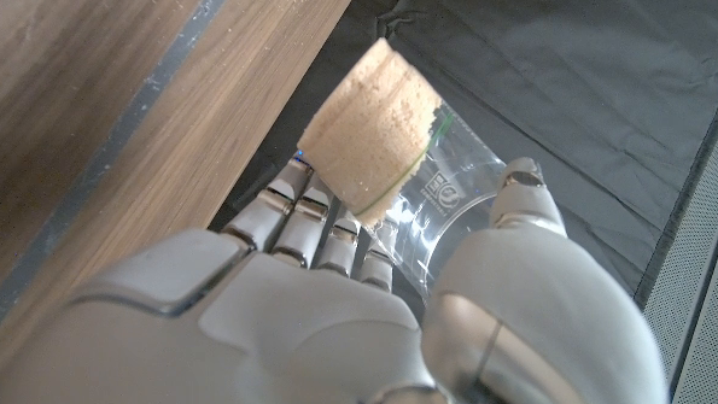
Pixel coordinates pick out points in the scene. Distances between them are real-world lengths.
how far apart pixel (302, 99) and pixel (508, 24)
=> About 18.0 inches
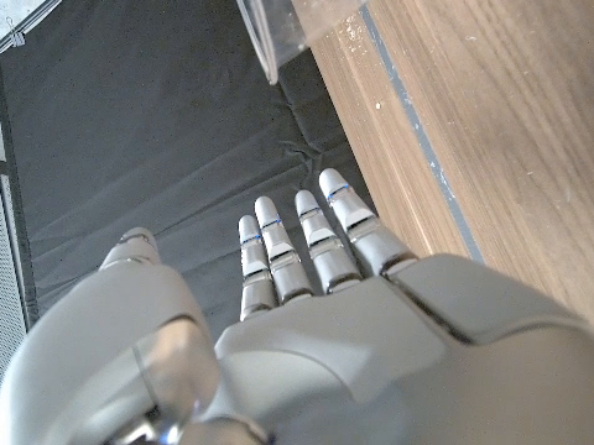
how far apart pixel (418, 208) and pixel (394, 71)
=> About 5.7 inches
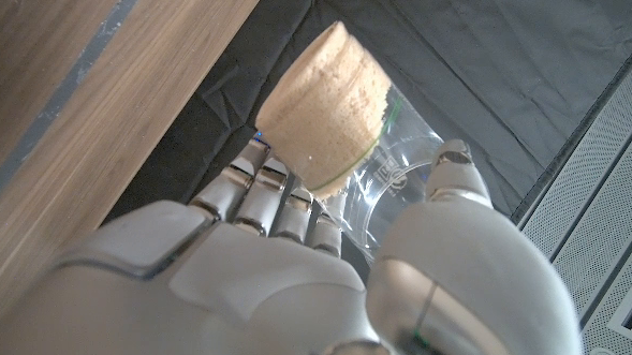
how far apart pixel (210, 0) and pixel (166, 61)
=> About 3.9 inches
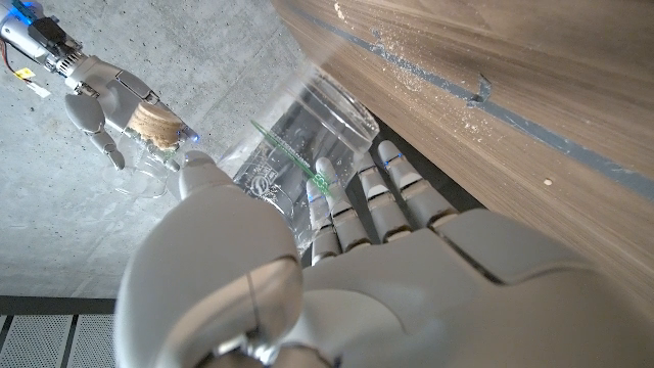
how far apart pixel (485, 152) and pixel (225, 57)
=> About 33.5 inches
